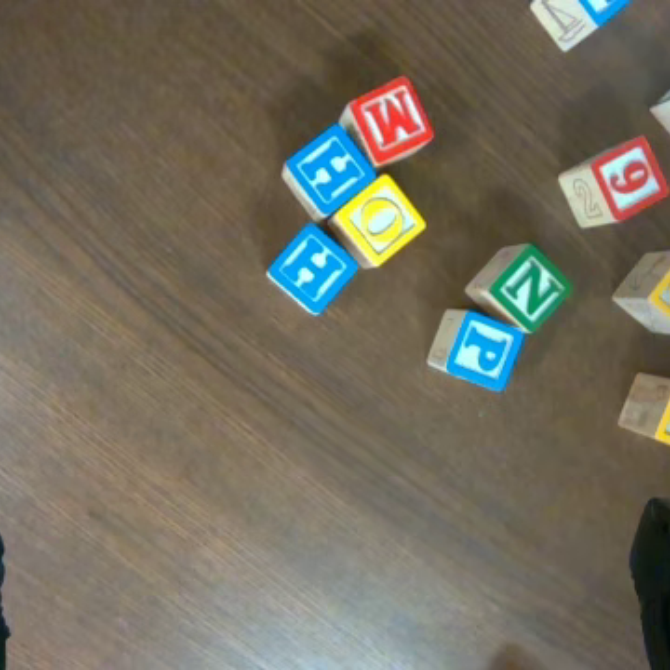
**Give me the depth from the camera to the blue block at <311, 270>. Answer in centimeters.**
Approximately 27.1 centimeters

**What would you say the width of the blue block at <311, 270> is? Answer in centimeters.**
Approximately 3.0 centimeters

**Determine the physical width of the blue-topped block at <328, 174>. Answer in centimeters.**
Approximately 3.5 centimeters

